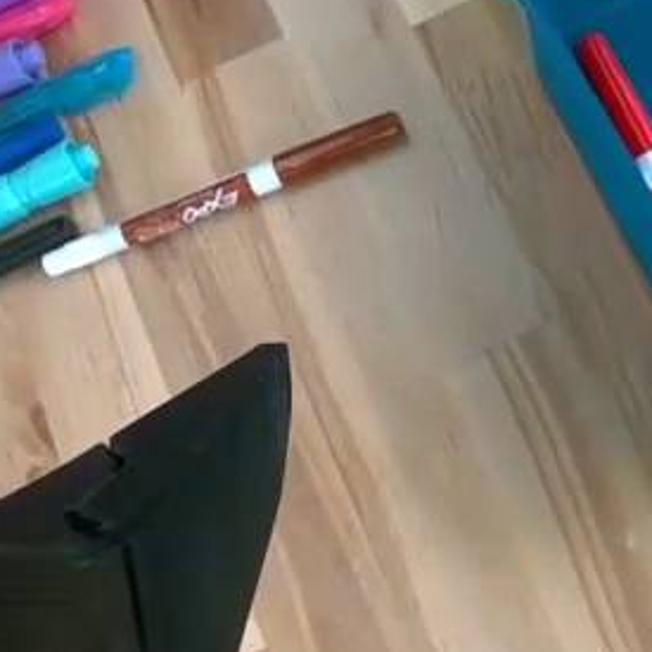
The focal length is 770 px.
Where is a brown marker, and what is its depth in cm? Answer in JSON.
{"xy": [228, 193], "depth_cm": 27.0}
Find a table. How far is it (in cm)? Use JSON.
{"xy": [477, 406], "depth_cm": 25.4}
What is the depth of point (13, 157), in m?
0.276
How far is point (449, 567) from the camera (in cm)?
24.4
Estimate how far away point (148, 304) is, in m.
0.271
